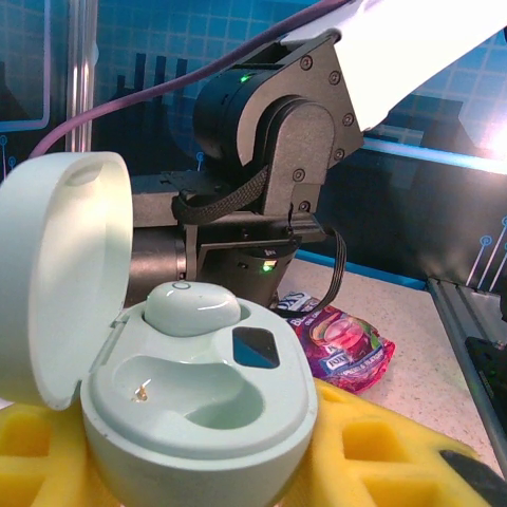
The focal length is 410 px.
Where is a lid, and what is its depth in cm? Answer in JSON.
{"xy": [52, 266], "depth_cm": 6.9}
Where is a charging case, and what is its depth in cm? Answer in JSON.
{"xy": [157, 435], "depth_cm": 5.5}
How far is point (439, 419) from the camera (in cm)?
38.6
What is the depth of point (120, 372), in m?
0.068
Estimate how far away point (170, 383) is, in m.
0.068
